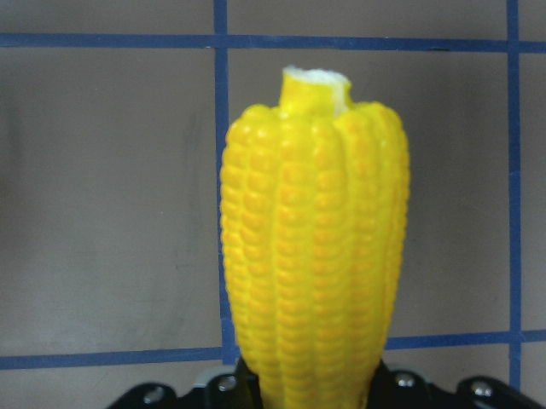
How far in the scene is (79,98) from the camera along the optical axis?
289 millimetres

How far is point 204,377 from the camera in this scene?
0.30 meters

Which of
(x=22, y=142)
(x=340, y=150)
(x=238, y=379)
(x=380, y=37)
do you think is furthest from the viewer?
(x=380, y=37)

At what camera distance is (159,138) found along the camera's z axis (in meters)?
0.29

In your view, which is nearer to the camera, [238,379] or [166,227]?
[238,379]

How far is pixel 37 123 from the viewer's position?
0.29m

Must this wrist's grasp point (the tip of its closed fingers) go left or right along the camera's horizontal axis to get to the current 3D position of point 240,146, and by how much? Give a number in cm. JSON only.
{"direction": "left", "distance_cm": 2.0}

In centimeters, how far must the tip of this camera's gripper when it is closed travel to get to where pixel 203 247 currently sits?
15.7

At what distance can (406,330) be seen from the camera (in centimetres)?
31.8

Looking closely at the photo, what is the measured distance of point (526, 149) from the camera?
0.32 metres

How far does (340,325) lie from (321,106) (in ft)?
0.18

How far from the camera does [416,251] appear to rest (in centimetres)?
31.7

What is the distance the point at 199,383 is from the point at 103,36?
0.27m

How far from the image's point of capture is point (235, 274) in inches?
4.07

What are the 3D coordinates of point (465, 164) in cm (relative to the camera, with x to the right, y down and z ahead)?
(15.3, -3.4, 31.7)

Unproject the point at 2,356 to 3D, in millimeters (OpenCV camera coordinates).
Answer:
(-201, 112, 291)

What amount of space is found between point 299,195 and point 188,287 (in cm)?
23.3

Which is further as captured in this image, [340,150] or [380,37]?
[380,37]

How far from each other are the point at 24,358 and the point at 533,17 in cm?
47.8

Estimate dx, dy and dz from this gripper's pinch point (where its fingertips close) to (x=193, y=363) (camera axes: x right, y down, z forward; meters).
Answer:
(-0.074, 0.063, 0.143)

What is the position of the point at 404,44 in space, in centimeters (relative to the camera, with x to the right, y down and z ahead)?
(10.2, -12.6, 31.0)

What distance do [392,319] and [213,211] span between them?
16.6 centimetres

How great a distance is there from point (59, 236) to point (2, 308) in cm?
6.7

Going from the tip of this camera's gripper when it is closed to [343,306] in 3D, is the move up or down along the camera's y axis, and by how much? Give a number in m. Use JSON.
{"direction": "up", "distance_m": 0.033}

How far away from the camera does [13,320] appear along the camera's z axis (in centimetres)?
29.0

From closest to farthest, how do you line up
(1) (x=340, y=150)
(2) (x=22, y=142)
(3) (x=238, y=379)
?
1. (1) (x=340, y=150)
2. (3) (x=238, y=379)
3. (2) (x=22, y=142)

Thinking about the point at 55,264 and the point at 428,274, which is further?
the point at 428,274
